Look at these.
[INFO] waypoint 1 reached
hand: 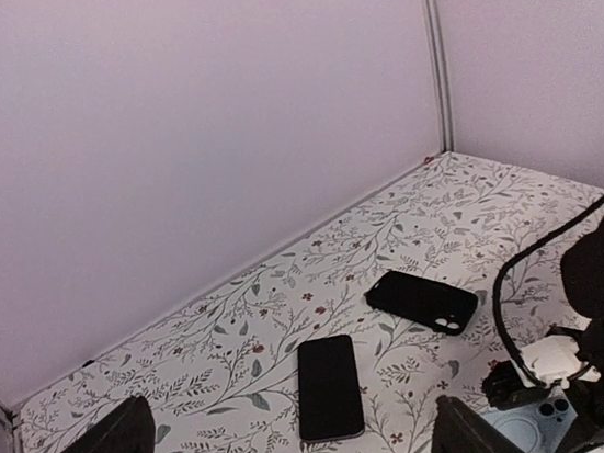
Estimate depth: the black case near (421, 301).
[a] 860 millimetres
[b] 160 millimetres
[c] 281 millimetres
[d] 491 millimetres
[d]
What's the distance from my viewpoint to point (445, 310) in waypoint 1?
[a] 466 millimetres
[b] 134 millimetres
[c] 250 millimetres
[a]
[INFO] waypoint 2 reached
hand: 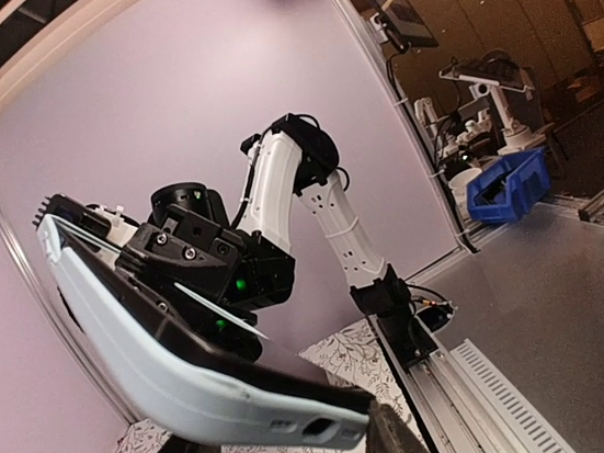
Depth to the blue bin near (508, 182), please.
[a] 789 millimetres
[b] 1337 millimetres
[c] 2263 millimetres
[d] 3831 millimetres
[a]
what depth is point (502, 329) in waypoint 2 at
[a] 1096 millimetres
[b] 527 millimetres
[b]
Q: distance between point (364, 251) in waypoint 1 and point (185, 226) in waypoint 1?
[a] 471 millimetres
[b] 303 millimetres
[b]
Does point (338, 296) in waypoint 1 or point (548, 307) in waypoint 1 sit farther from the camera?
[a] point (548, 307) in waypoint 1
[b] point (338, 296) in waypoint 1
[b]
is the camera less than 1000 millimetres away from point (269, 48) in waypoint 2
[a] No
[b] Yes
[b]
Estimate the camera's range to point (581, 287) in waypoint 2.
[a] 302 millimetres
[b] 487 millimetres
[b]
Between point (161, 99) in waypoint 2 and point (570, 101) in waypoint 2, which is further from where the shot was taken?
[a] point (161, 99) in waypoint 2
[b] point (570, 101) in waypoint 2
[b]
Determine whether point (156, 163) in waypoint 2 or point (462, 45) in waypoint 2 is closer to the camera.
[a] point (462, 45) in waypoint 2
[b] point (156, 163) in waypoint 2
[b]
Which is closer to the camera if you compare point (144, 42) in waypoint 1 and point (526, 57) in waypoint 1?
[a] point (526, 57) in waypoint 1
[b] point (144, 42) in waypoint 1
[b]
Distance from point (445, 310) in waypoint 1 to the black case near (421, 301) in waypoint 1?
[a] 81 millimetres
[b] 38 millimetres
[b]
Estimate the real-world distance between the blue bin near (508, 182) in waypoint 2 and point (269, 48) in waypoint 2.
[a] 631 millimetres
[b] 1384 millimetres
[a]
